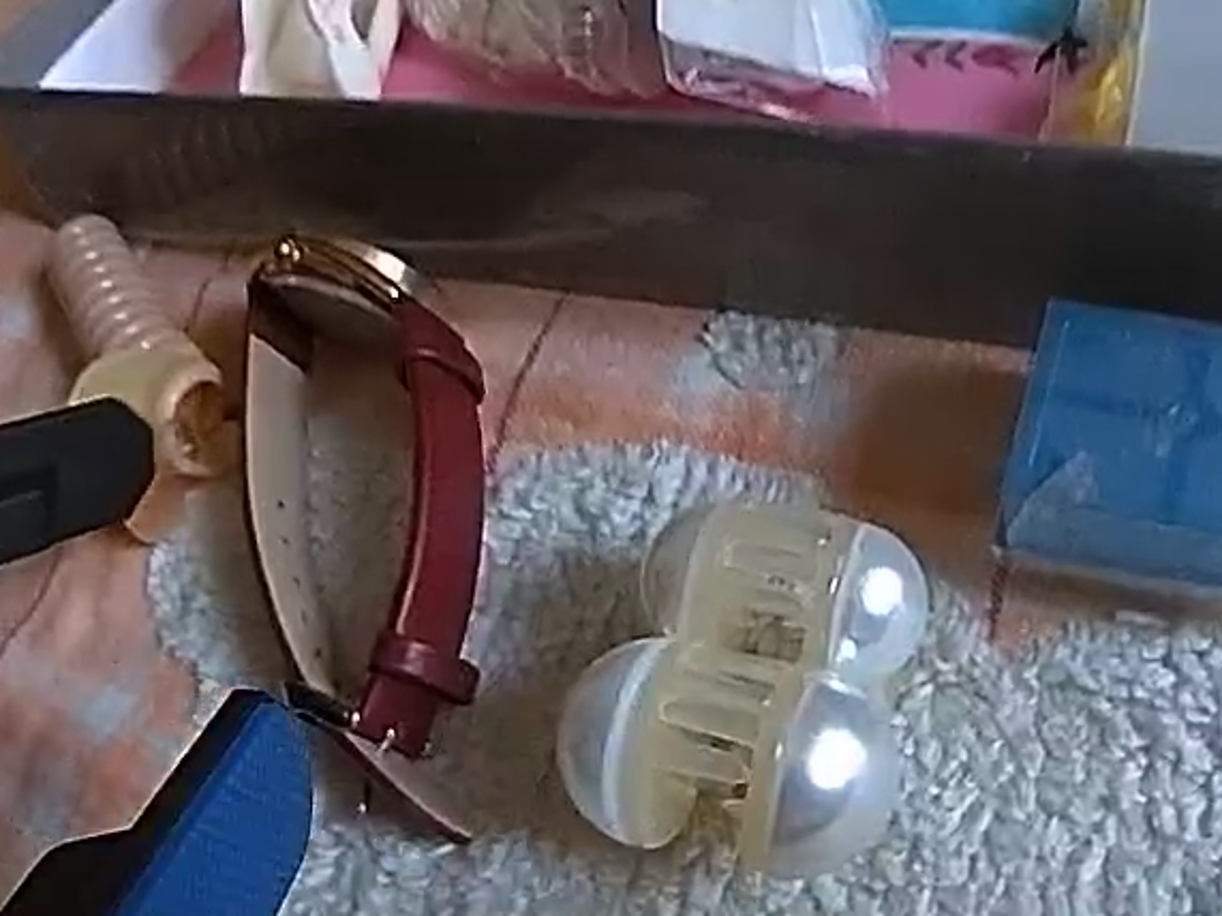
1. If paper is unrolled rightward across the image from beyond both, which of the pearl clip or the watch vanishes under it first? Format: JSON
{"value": "the watch"}
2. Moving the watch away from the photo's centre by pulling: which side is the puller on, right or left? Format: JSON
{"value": "left"}
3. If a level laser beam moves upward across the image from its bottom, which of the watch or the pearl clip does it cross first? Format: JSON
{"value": "the pearl clip"}
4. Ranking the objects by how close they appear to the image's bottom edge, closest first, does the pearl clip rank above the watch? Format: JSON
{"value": "yes"}
